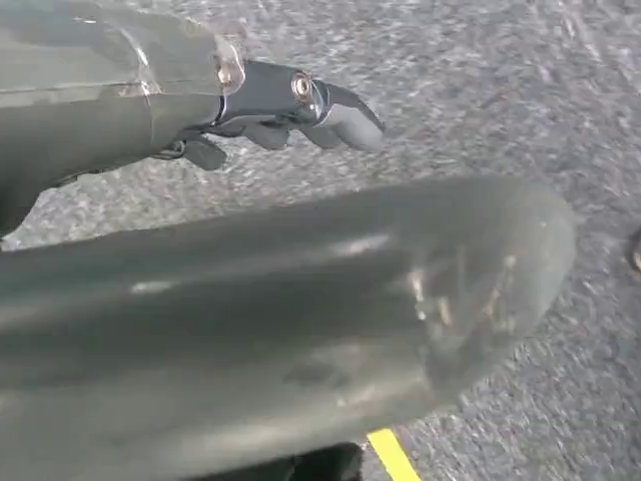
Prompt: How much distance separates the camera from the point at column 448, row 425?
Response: 658 mm.

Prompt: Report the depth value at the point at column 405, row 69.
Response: 546 mm.

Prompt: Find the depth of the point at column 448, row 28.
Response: 535 mm.

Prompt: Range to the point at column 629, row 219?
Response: 588 mm.

